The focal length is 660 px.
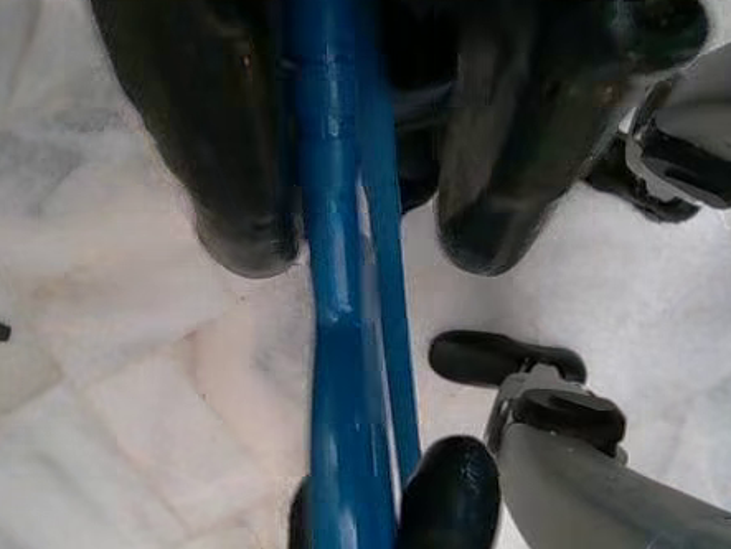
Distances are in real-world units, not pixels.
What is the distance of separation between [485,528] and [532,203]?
0.05 metres

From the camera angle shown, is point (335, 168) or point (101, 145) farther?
point (101, 145)

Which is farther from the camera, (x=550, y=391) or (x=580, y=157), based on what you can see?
(x=550, y=391)

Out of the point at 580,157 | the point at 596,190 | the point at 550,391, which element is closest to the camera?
the point at 580,157

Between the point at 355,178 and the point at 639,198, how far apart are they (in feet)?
2.44

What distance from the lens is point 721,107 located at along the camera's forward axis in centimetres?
39.9

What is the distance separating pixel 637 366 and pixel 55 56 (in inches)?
32.53

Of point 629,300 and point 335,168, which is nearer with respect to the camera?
point 335,168

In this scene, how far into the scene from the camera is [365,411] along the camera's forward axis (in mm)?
76

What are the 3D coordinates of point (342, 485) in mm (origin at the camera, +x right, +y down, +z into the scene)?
(-3, 24, 73)

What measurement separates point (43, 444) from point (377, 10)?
0.95 m

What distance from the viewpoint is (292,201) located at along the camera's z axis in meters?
0.08

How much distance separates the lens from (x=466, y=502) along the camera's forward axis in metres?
0.09

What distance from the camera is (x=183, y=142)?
6.7 cm

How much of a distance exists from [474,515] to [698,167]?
1.422 feet

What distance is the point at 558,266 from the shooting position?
0.80 metres

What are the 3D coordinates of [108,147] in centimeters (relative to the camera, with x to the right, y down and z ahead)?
(-33.4, -16.4, 83.5)

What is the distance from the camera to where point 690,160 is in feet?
1.50

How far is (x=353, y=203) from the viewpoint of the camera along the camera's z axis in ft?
0.27

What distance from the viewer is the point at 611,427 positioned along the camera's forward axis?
1.467ft

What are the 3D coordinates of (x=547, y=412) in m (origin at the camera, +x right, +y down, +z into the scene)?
(0.122, 0.094, 0.448)

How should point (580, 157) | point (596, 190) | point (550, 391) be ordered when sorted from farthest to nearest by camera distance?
point (596, 190) > point (550, 391) > point (580, 157)

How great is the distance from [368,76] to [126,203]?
819 millimetres
